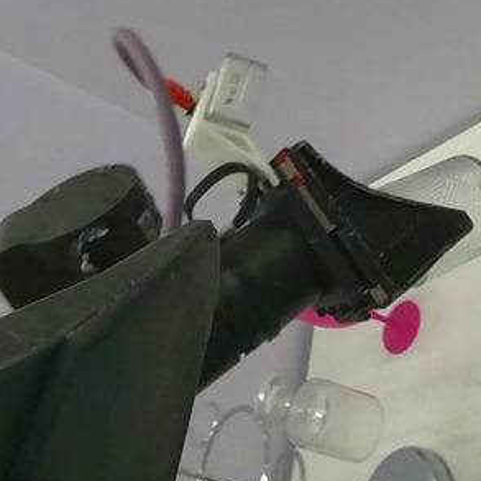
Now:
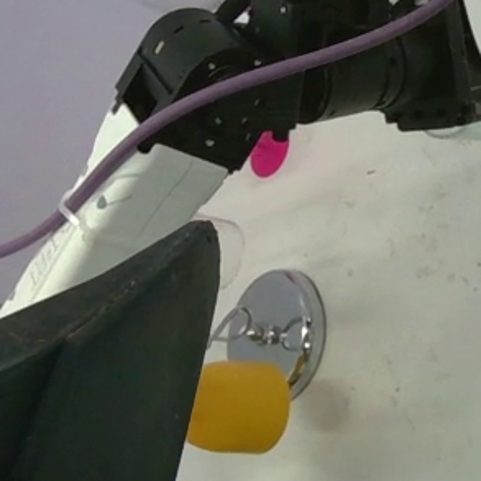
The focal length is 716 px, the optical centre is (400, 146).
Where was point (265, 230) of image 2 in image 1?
[397, 405]
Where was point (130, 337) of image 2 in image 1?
on the gripper
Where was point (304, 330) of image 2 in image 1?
out of view
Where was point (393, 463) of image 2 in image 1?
out of view
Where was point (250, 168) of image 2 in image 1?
[381, 343]
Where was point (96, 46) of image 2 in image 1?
hidden
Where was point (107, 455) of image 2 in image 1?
on the gripper
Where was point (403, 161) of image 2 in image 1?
out of view
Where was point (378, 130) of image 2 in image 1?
out of view
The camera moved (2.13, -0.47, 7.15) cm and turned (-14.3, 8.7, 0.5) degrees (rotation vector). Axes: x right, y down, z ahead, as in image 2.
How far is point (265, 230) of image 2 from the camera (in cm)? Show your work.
In image 1: (397, 405)
Lens distortion: small
Without the rotation = (397, 405) rotated by (14.3, -8.7, -0.5) degrees = (291, 218)
Parallax in x = 291 - 265 = 26 px
Pixels from centre = 291 - 400 = -109 px
Depth = (focal length * move right - pixels from centre * move ahead) / parallax = (716 * 2.13 - (-109) * 7.15) / 26 = (1525.08 - (-779.35)) / 26 = 2304.43 / 26 = 88.6 cm
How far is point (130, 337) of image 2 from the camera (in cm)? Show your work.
In image 1: it moves with the camera, so can't triangulate
Depth ~ 9.9 cm
